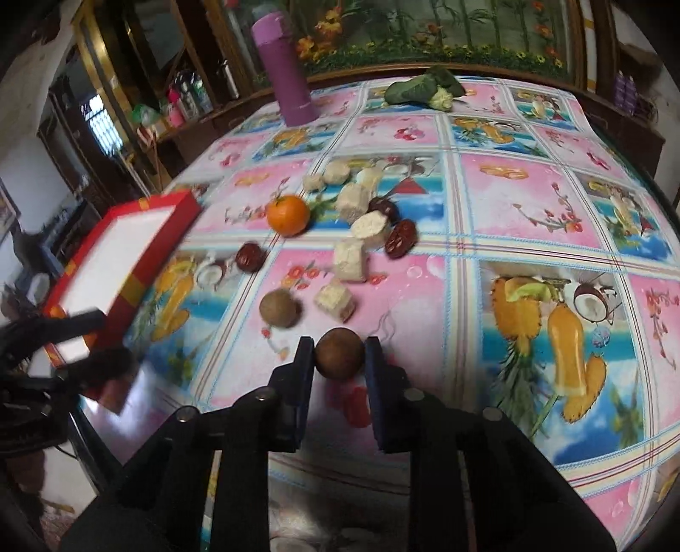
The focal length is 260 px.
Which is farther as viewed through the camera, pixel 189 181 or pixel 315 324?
pixel 189 181

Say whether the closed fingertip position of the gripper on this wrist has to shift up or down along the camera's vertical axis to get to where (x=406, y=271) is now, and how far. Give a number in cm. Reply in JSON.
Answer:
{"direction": "up", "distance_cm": 4.2}

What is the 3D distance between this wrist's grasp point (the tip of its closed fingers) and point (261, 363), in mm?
51

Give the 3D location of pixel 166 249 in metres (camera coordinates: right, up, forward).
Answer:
(-0.188, 0.034, 0.244)

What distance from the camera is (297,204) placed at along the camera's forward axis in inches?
7.72

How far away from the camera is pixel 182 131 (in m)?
1.26

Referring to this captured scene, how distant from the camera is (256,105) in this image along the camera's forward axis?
1.21 meters

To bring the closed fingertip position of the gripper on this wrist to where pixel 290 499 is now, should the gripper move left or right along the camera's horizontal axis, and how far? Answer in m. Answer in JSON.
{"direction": "left", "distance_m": 0.023}

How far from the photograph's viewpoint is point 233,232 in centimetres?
24.1

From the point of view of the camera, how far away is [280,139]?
38.8 cm

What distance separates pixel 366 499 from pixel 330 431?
0.130 feet

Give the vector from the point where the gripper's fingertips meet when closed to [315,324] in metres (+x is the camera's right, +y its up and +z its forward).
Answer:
(-0.014, 0.010, 0.026)

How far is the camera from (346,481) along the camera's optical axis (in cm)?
9.4

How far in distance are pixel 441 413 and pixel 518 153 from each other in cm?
30.7

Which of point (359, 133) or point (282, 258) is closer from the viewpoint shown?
point (282, 258)

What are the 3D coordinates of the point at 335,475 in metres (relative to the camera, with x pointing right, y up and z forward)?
(0.000, -0.091, 0.097)

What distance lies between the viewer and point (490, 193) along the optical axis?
0.19 metres

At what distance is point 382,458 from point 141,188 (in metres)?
2.64

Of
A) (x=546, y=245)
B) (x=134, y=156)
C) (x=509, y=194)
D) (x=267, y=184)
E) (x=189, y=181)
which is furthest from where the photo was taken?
(x=134, y=156)

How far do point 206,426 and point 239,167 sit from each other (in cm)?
37.7

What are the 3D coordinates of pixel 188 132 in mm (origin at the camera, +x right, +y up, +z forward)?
(-935, 935, 1265)

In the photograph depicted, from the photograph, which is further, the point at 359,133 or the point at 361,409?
the point at 359,133

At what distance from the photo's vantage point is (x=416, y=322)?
0.14 meters

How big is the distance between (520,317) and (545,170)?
19.7 cm

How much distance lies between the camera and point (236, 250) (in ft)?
0.72

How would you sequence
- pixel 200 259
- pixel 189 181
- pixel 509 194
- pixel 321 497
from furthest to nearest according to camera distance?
pixel 189 181 → pixel 200 259 → pixel 509 194 → pixel 321 497

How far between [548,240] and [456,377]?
0.13 metres
